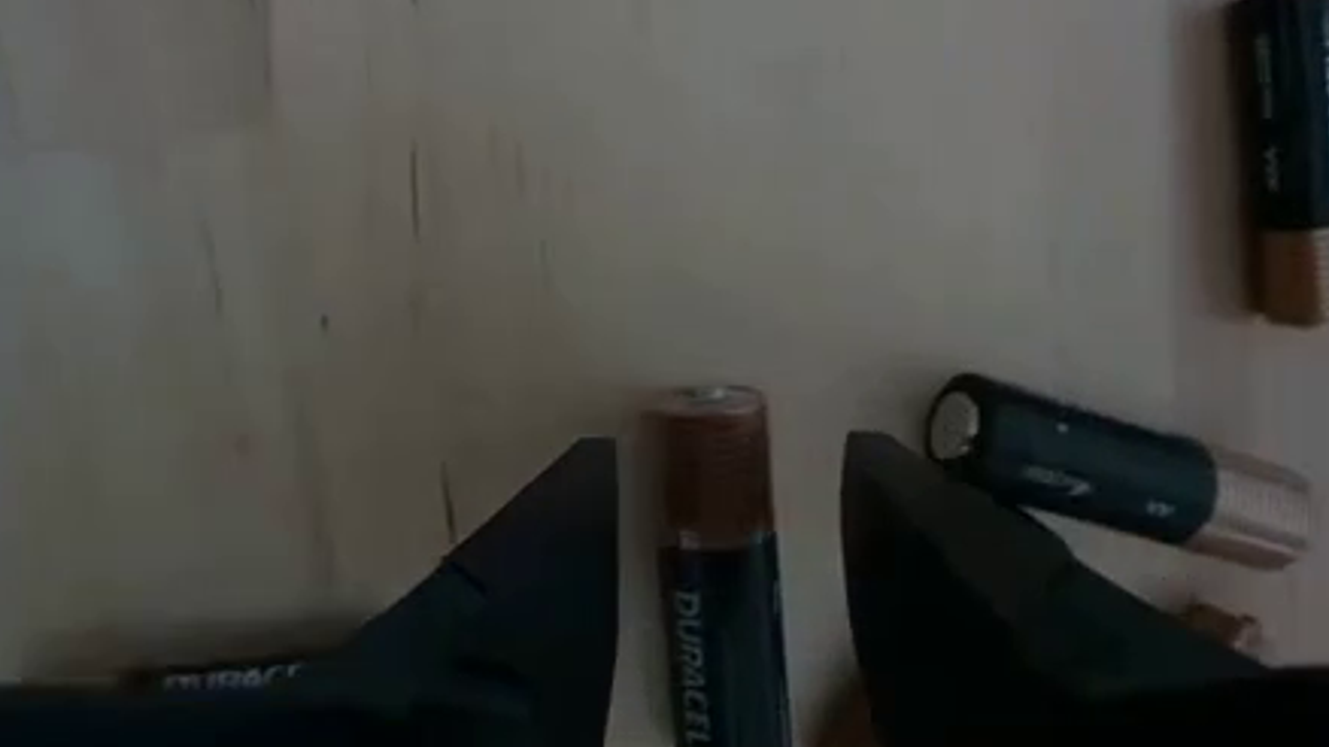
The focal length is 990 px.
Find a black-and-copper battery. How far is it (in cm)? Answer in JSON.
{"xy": [717, 636], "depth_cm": 11.0}
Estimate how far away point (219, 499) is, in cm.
11.0
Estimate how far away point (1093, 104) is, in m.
0.124
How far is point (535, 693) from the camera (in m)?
0.061
